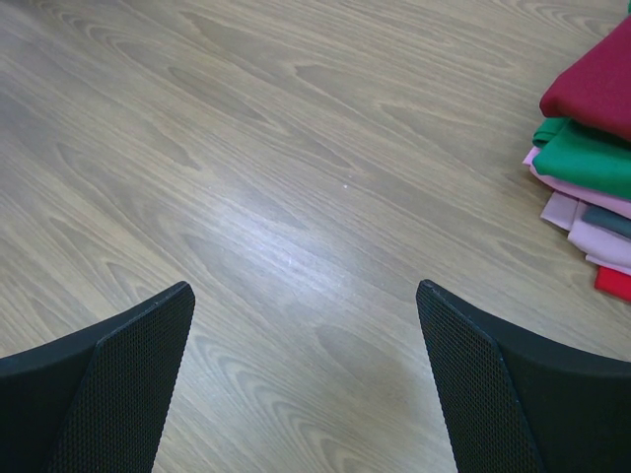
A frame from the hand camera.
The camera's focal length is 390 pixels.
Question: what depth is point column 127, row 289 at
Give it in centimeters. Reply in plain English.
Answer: 36.8 centimeters or so.

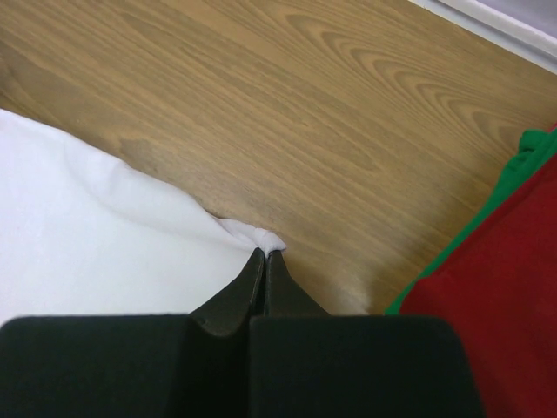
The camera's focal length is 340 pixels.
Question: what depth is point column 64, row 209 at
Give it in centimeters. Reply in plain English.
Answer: 28.0 centimeters or so.

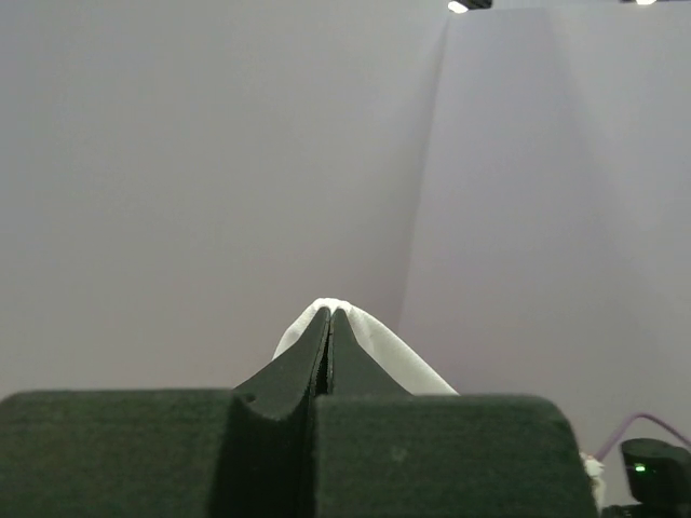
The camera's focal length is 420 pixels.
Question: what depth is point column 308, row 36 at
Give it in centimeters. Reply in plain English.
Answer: 61.5 centimeters or so.

